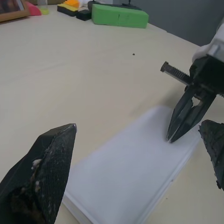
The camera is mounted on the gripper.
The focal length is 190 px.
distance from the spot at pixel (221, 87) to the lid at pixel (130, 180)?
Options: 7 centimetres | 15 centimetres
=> 15 centimetres
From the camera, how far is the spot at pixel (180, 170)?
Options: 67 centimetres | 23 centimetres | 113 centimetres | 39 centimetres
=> 23 centimetres
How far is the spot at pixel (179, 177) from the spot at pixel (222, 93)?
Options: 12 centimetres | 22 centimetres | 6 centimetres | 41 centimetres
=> 12 centimetres
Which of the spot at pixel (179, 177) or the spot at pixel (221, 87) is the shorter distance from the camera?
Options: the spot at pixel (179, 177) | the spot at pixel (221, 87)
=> the spot at pixel (221, 87)
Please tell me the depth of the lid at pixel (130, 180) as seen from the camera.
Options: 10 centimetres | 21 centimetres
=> 21 centimetres
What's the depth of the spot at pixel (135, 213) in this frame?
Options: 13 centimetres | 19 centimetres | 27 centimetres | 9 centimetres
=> 19 centimetres
